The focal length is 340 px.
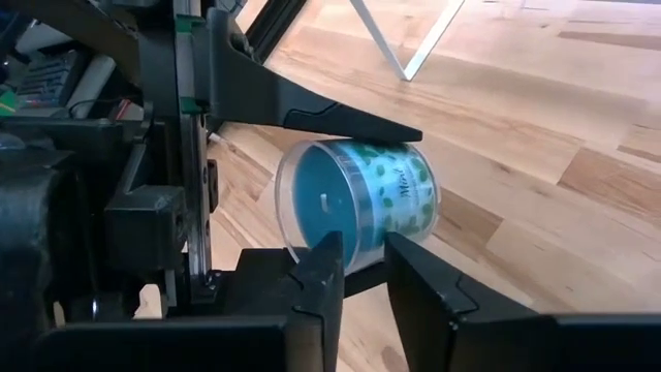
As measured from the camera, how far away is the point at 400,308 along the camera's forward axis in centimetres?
8.9

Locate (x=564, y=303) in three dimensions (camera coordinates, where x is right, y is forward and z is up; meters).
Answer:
(0.167, 0.241, -0.084)

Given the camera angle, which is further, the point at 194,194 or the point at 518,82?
the point at 518,82

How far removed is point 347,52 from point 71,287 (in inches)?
17.68

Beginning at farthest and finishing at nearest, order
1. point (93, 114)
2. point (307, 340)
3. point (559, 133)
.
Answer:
point (93, 114) > point (559, 133) > point (307, 340)

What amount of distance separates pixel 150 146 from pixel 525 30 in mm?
373

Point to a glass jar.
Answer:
(355, 202)

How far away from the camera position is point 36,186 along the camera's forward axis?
0.065 m

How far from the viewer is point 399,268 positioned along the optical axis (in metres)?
0.089

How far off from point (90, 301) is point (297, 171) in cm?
7.4

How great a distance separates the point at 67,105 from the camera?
862 mm

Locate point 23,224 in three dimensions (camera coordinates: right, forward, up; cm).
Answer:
(-5.7, 6.1, -0.7)

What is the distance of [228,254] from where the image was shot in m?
0.442

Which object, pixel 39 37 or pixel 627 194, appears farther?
pixel 39 37

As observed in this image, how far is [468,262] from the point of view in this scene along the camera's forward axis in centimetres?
28.5

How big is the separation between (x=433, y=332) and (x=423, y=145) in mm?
299

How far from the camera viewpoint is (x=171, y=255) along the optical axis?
92mm

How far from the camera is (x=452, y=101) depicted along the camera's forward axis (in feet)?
1.147
